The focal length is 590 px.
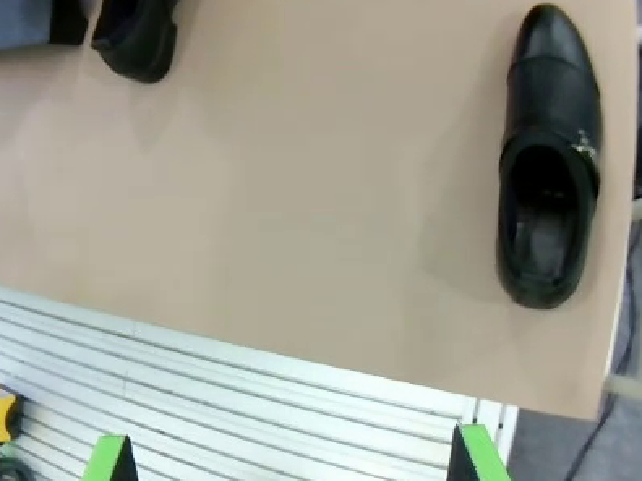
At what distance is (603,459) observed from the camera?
3.968 ft

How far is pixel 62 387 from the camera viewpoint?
2.812 ft

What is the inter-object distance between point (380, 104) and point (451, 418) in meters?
0.356

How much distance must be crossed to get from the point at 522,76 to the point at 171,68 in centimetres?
40.6

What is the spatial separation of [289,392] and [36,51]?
0.607 meters

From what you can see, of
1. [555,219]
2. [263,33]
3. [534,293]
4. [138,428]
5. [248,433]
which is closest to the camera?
[534,293]

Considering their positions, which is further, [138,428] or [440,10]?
[138,428]

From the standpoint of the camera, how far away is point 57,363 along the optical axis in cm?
86.6

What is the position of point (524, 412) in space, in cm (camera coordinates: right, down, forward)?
(48.6, 39.9, 130.1)

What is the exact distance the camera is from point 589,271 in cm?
48.5

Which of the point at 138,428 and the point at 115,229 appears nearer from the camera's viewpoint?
the point at 115,229

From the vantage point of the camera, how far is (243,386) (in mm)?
741

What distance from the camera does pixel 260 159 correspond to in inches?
24.14

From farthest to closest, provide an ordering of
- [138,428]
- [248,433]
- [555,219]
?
[138,428] → [248,433] → [555,219]

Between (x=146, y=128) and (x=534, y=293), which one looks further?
(x=146, y=128)

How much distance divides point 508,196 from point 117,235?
0.447 metres

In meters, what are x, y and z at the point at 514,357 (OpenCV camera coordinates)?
(0.173, 0.102, 0.500)

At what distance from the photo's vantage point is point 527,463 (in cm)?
127.6

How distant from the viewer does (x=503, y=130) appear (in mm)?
526

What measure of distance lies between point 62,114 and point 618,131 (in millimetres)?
667

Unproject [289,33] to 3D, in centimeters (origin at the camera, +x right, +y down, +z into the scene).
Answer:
(-3.2, -22.6, 61.7)

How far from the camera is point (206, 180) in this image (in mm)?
634

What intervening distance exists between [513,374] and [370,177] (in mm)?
228
